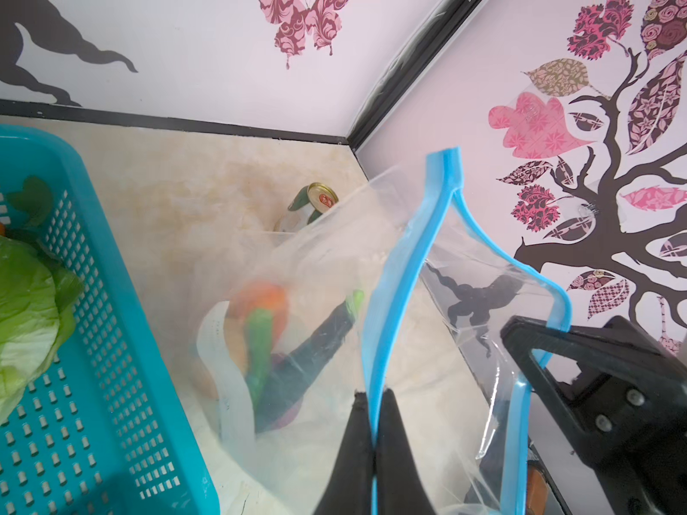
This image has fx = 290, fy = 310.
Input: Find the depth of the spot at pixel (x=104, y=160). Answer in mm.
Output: The range from the camera to the spot at pixel (x=104, y=160) is 392 millimeters.
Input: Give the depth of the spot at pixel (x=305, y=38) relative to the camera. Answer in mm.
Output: Looking through the camera, the spot at pixel (x=305, y=38) is about 500 millimeters away.
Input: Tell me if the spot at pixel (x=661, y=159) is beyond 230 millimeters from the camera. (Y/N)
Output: Y
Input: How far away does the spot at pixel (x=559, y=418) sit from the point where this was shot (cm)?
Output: The range from the camera to the spot at pixel (x=559, y=418) is 15.5 centimeters.
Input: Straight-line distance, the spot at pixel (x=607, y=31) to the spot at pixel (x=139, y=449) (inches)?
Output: distance from the spot at pixel (x=607, y=31) to the spot at pixel (x=139, y=449) is roughly 30.9 inches
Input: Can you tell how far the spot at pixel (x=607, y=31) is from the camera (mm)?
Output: The range from the camera to the spot at pixel (x=607, y=31) is 411 millimeters.
